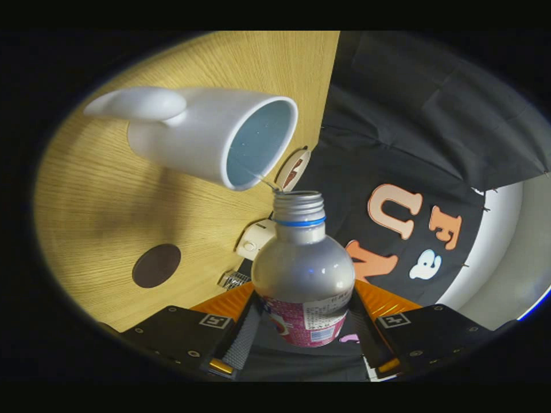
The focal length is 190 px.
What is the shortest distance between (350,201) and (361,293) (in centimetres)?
66.5

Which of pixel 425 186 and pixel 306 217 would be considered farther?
pixel 425 186

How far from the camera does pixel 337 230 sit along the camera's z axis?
0.723 meters

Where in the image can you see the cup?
[215,137]

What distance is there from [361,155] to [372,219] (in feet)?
1.038

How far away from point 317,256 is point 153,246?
0.218 metres

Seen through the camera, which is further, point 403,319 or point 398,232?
point 398,232

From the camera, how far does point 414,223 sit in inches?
24.81

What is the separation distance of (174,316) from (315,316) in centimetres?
8.4

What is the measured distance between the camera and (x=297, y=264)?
3.78 inches

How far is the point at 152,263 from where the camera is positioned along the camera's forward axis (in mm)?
209

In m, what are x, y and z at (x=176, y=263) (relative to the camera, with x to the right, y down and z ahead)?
(-0.173, 0.107, 0.269)

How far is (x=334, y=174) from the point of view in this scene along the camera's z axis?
729 mm

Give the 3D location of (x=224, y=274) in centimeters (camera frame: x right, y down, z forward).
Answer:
(-16.8, 24.2, 53.2)

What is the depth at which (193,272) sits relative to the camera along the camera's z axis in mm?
343

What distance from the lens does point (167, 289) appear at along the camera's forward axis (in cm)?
26.8

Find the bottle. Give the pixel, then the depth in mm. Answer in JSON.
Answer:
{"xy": [302, 275], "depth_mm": 93}

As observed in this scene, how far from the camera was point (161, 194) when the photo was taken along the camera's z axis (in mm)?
182
